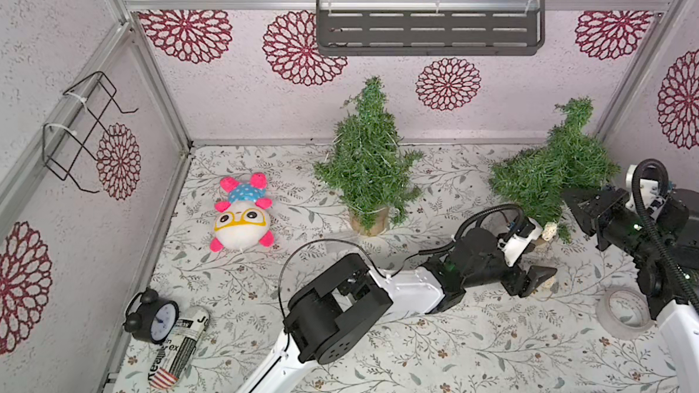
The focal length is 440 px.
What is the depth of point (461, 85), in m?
1.154
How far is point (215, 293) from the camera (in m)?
0.951
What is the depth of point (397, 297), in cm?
61.8
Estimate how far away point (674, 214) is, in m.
0.570
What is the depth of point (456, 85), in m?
1.154
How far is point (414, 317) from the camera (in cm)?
91.8
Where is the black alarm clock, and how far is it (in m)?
(141, 309), 0.844 m
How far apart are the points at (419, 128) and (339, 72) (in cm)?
29.2
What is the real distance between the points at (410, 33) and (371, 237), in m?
0.470
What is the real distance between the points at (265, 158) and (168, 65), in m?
0.330
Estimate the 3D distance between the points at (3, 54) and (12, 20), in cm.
6.0
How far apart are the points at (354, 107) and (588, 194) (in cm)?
41.7
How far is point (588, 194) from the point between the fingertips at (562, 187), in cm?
4.5
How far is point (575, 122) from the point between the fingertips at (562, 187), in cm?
12.1
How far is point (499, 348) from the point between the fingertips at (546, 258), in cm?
20.2
